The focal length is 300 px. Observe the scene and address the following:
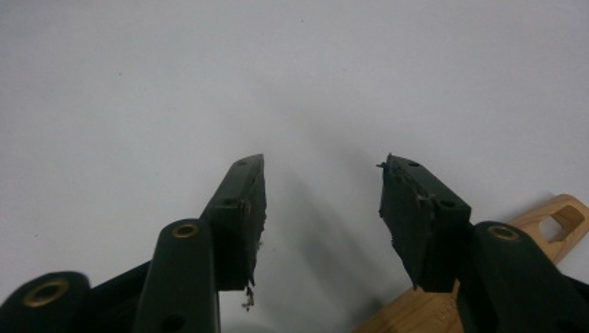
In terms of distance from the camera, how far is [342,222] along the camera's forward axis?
0.140 metres

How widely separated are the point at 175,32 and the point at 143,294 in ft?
0.634

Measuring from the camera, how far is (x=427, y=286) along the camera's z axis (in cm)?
7.4

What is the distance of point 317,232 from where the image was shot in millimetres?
138

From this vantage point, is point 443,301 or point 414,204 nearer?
point 414,204

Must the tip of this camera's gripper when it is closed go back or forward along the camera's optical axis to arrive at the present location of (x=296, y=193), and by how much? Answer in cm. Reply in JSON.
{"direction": "forward", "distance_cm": 3.4}

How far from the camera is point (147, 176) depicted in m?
0.155

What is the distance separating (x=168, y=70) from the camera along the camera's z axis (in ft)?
0.611

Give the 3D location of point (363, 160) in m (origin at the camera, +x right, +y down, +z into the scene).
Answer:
(0.035, -0.003, 0.153)

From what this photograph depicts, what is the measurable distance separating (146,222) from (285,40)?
13.4cm

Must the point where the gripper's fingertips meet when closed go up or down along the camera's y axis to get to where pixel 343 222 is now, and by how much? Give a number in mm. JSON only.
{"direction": "down", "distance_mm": 20}

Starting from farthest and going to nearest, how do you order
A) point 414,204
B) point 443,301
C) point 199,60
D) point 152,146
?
point 199,60 > point 152,146 > point 443,301 > point 414,204

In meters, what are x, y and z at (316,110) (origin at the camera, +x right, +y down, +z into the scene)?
(0.012, -0.031, 0.167)

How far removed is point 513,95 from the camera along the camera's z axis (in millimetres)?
165

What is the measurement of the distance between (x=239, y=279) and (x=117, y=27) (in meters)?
0.211

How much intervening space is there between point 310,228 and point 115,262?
9.0 cm

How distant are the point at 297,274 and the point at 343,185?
0.047m

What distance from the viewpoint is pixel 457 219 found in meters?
0.070

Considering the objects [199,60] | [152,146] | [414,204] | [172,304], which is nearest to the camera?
[172,304]

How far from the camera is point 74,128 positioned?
0.561 feet

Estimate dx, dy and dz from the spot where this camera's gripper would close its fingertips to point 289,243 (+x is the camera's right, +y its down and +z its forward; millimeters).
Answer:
(-11, 29, 24)

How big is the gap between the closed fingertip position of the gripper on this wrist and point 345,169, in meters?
0.042

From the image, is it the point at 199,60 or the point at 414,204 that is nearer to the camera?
the point at 414,204

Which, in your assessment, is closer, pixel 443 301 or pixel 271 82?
pixel 443 301

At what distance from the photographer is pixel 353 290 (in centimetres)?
12.7

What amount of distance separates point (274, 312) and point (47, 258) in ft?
0.358

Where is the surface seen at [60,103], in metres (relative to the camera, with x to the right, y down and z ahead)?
(-0.140, -0.038, 0.180)
